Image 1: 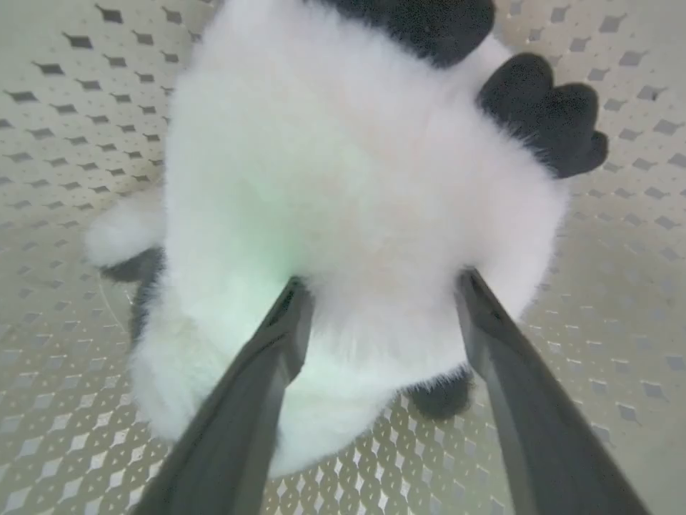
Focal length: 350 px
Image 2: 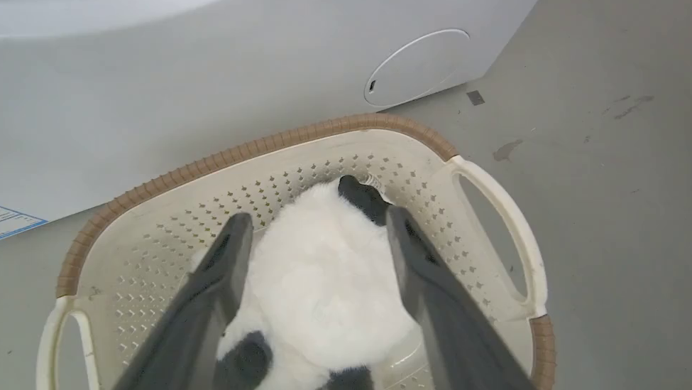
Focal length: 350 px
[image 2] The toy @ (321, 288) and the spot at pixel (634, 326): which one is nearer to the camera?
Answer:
the toy @ (321, 288)
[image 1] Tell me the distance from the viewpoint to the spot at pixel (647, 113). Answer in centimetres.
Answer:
11.0 cm
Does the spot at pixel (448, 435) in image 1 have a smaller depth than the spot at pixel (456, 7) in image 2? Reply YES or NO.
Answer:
YES
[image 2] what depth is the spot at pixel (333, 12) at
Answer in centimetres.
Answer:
23.7 cm
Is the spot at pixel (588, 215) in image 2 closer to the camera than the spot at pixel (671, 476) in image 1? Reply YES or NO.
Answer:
NO
